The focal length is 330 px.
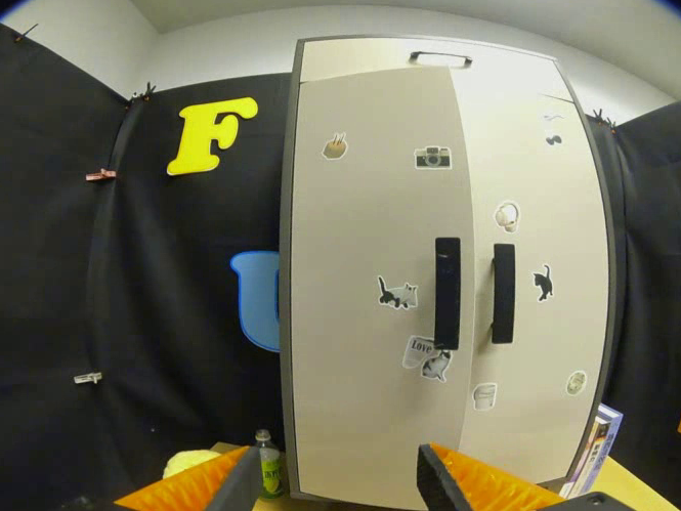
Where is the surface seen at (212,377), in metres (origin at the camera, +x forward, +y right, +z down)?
(0.813, -0.365, 0.381)

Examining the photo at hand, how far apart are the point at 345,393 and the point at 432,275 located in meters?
0.210

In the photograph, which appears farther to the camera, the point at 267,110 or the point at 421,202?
the point at 267,110

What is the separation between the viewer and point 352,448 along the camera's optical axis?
1.259 feet

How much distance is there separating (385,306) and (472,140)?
0.972 ft

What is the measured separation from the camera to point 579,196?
0.382 m

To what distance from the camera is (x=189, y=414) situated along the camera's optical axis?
80.9 cm

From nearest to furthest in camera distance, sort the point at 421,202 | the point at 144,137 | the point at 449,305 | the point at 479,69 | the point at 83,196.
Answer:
the point at 449,305 < the point at 421,202 < the point at 479,69 < the point at 83,196 < the point at 144,137

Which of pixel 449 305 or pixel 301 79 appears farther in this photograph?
pixel 301 79

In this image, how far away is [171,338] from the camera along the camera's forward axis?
0.833 m

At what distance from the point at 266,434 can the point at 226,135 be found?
945mm

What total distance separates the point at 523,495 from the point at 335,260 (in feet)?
1.230

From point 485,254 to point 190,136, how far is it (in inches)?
38.19

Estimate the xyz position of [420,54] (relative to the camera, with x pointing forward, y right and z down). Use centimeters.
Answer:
(50.5, 15.0, -44.6)

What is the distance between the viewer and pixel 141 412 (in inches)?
30.96

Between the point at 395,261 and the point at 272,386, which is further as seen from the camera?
the point at 272,386

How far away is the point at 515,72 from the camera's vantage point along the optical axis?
438 mm

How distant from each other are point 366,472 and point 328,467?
60mm

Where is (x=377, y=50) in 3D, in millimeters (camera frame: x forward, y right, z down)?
(529, 72, -469)

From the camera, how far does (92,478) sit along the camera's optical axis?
1.802 ft

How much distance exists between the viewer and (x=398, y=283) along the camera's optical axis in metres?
0.394

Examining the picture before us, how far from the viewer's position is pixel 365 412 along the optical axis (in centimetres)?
38.7

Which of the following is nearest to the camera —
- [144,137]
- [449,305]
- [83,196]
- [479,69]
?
[449,305]
